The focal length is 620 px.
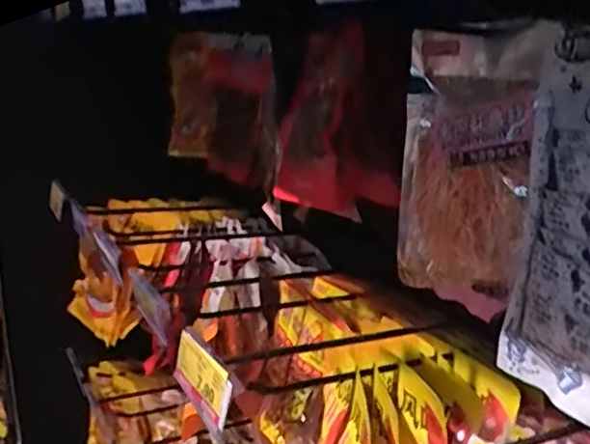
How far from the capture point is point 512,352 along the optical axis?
46.0 centimetres

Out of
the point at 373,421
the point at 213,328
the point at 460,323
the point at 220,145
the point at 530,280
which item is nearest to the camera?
the point at 530,280

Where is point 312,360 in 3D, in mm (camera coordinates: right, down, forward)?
(19, 149, 669)

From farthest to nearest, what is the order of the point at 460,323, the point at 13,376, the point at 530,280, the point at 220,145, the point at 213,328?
the point at 13,376 > the point at 220,145 > the point at 213,328 > the point at 460,323 > the point at 530,280

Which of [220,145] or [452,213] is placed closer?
[452,213]

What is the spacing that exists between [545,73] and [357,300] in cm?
37.4

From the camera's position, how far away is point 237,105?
2.982ft

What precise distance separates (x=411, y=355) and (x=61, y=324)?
67.3 centimetres

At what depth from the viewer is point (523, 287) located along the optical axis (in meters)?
0.443

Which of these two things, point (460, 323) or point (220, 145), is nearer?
point (460, 323)

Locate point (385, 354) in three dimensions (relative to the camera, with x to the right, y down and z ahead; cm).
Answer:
(8.7, 12.8, 60.2)

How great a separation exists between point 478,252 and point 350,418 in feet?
0.591

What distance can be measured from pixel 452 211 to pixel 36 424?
0.917 m

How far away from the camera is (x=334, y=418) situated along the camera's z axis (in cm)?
56.6

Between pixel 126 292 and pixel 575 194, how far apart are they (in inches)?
27.60

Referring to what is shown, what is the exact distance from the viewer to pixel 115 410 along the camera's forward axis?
1049 millimetres

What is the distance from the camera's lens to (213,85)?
0.900m

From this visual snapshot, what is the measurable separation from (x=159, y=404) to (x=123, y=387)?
82mm

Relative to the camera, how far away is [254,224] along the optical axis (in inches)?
37.35

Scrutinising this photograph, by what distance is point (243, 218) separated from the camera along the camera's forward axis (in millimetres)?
1016

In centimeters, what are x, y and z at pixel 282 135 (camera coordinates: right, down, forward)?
(-1.3, -9.4, 68.1)

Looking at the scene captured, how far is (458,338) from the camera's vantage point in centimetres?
59.9

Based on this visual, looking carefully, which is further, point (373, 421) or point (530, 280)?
point (373, 421)
